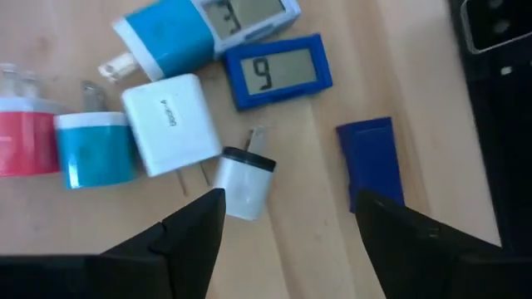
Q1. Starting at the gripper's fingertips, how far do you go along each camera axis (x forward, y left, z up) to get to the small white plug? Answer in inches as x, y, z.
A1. (1.1, 0.9, 0.2)

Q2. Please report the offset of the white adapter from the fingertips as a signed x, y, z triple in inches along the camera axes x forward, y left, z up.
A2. (0.8, 2.3, 1.3)

